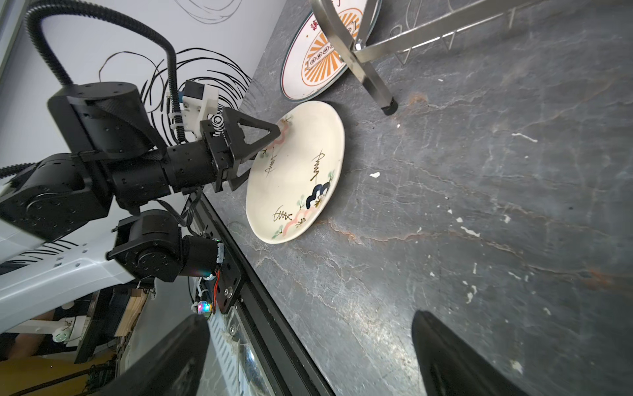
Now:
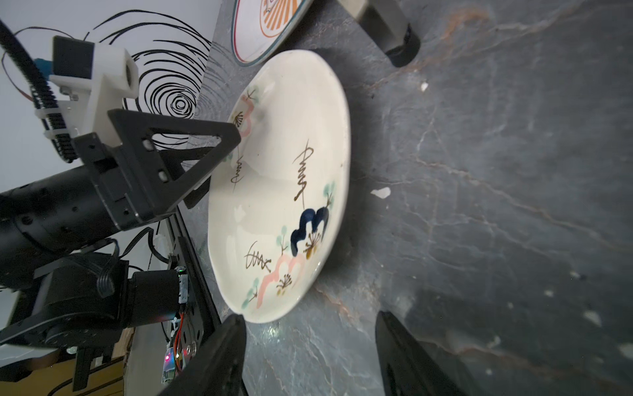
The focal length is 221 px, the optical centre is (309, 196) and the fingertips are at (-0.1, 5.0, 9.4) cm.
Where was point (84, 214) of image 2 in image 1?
[193, 163]
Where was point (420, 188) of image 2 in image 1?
[394, 171]
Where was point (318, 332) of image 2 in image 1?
[334, 252]
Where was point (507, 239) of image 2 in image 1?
[426, 188]
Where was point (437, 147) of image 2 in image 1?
[402, 153]
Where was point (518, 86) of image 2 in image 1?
[434, 129]
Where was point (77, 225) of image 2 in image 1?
[187, 170]
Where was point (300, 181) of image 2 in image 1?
[315, 170]
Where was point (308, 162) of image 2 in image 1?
[321, 161]
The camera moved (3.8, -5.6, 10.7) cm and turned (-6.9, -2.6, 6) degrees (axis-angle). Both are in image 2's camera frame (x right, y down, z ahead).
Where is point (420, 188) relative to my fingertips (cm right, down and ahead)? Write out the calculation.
In image 1: (394, 171)
Lens distortion: small
With the camera's turn undone = (394, 171) rotated by (6.9, 2.6, -6) degrees = (403, 133)
Disparity in y = 133 - 188 = -55 px
Pixels from centre = 133 - 196 = -63 px
Depth = (focal length * move down - pixels from centre * move ahead) / disparity = (221 * (-5.6) - (-63) * 10.7) / (-55) = (-1237.6 - (-674.1)) / (-55) = -563.5 / (-55) = 10.2 cm
Right of the camera = (x - centre x) * depth / focal length = (420 - 309) * 10.2 / 221 = 5.1 cm
Down from the camera = (y - centre y) * depth / focal length = (188 - 196) * 10.2 / 221 = -0.4 cm
From the fingertips = (right, down, depth) - fingertips = (5.1, -0.4, 10.2) - (-0.1, 5.0, 9.4) = (5.2, -5.4, 0.8) cm
Between the fingers? no
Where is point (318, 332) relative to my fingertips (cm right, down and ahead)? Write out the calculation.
In image 1: (334, 252)
Lens distortion: small
With the camera's turn undone = (334, 252) rotated by (6.9, 2.6, -6) degrees = (348, 221)
Disparity in y = 221 - 332 = -111 px
Pixels from centre = 221 - 196 = 25 px
Depth = (focal length * move down - pixels from centre * move ahead) / disparity = (221 * (-5.6) - 25 * 10.7) / (-111) = (-1237.6 - 267.5) / (-111) = -1505.1 / (-111) = 13.6 cm
Right of the camera ~ 0.6 cm
Down from the camera ~ 7.8 cm
From the fingertips = (right, down, depth) - fingertips = (0.6, 7.8, 13.6) - (-0.1, 5.0, 9.4) = (0.7, 2.8, 4.2) cm
Between the fingers? no
